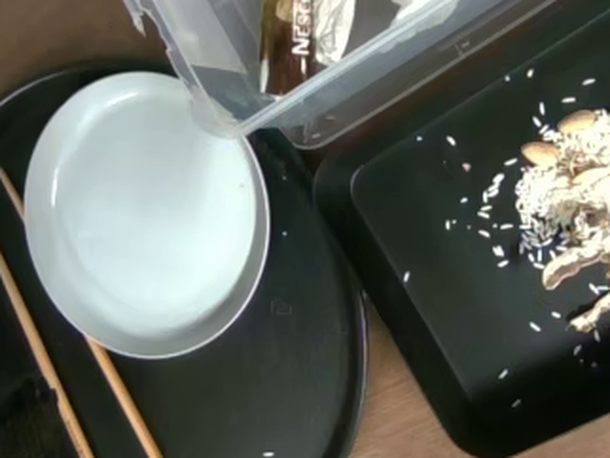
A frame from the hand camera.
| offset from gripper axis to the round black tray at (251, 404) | 63 mm to the left, 224 mm down |
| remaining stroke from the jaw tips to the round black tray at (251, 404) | 232 mm |
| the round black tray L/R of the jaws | Left |
